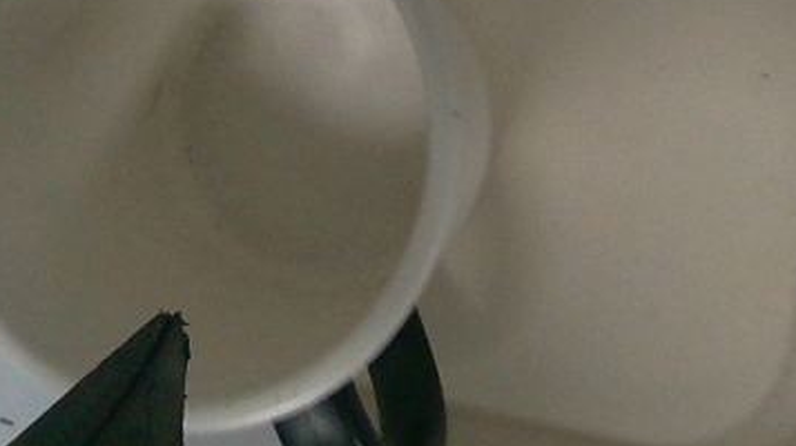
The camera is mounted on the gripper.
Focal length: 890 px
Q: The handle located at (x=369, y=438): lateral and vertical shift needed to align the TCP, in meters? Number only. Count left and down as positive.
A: (+0.021, +0.061)
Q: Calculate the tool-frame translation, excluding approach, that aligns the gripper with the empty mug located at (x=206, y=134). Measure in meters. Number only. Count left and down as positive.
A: (+0.069, +0.050)
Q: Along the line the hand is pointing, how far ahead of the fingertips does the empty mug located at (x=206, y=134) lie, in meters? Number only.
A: 0.123
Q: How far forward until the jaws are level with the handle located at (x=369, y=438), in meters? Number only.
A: 0.035
